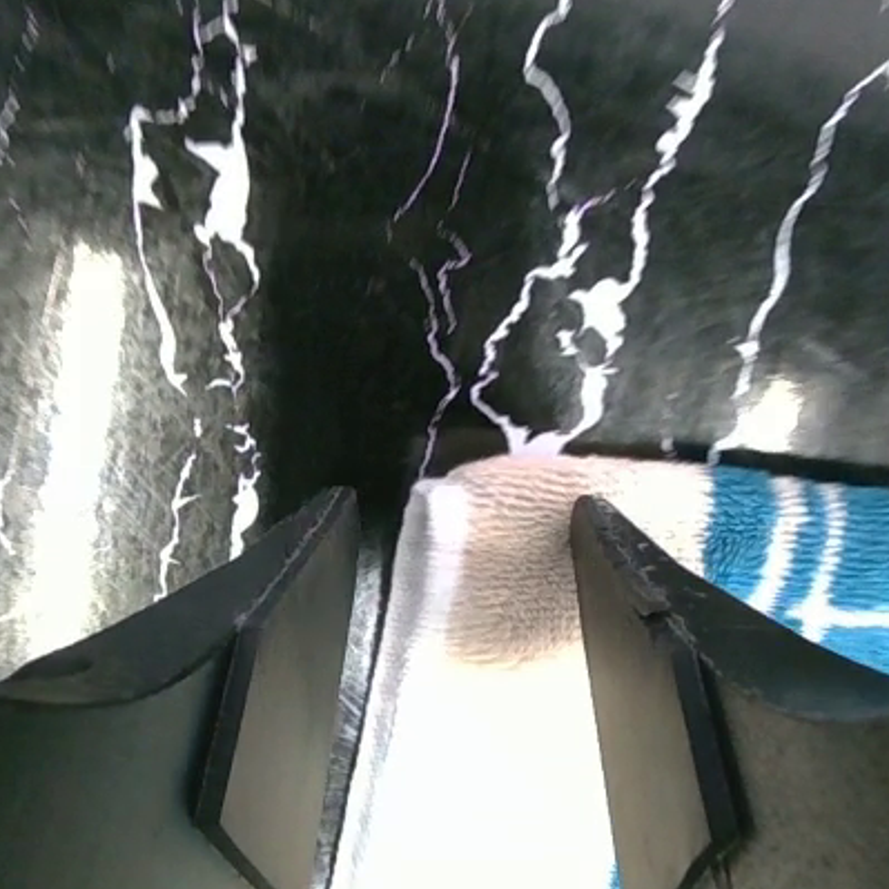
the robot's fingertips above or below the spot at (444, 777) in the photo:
above
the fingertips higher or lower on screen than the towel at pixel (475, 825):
higher
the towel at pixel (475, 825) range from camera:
7 inches
